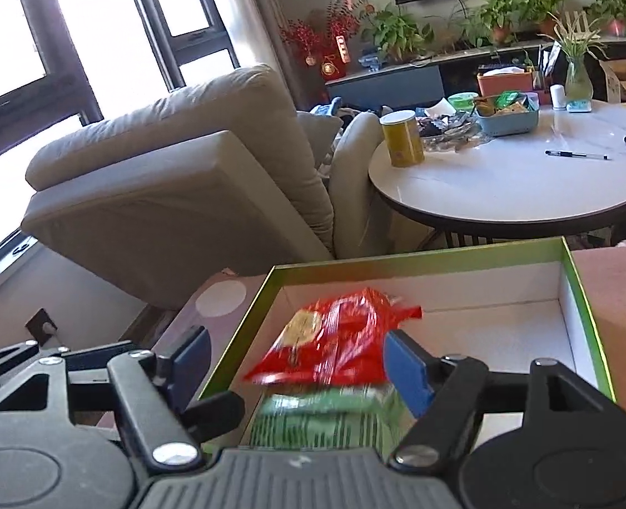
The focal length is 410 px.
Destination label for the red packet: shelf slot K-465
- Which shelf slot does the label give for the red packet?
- The label gives shelf slot K-465.
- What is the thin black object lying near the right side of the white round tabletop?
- It is a pen.
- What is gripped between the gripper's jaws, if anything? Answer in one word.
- Nothing
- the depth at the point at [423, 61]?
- Close to 2.05 meters.
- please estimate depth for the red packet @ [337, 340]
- Around 0.31 meters.
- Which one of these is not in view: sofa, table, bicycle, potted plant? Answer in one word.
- Bicycle
